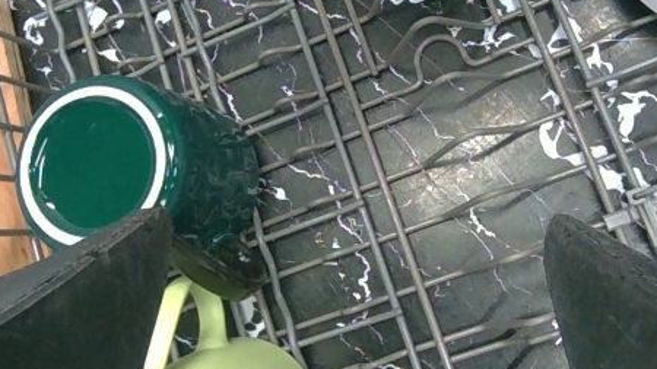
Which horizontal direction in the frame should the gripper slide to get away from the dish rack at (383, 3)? left
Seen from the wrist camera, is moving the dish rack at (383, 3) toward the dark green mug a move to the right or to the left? left
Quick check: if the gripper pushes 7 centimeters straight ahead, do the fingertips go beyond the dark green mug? No
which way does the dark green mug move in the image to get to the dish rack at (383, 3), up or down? up
